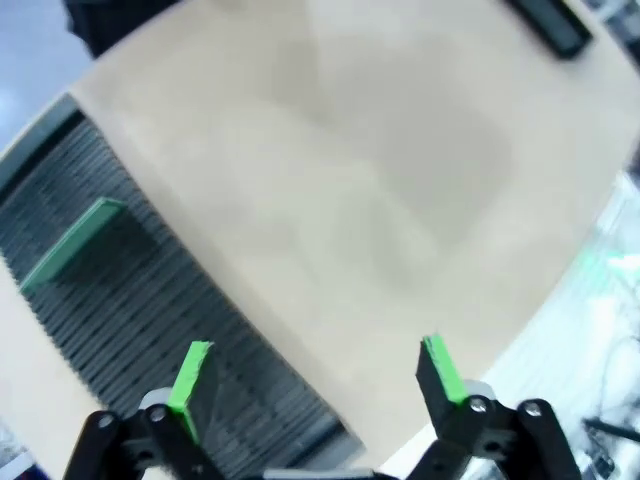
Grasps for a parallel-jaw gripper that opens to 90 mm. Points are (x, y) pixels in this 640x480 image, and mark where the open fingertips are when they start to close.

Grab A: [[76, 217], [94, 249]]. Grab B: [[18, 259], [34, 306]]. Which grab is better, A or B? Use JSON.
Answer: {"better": "A", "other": "off_balance"}

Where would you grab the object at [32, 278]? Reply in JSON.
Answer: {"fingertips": [[70, 216], [90, 263]]}

